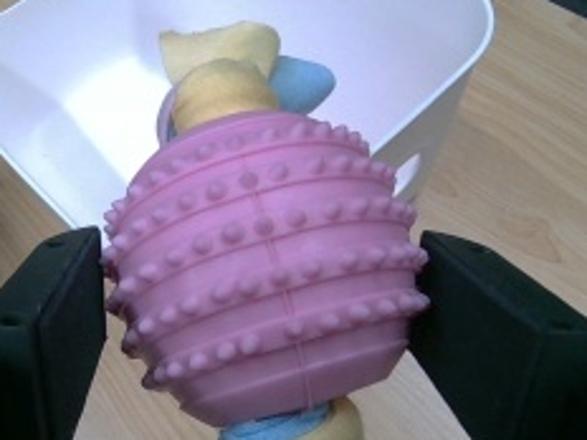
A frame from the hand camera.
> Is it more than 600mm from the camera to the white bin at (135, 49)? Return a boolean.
false
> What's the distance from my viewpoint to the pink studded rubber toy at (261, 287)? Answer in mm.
approx. 77mm
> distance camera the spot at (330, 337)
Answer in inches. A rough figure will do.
approx. 3in
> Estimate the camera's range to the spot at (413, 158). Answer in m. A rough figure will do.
approx. 0.25m
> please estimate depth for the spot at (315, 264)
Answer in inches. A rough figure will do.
approx. 3in
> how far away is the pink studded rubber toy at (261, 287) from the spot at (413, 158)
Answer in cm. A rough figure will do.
approx. 18cm
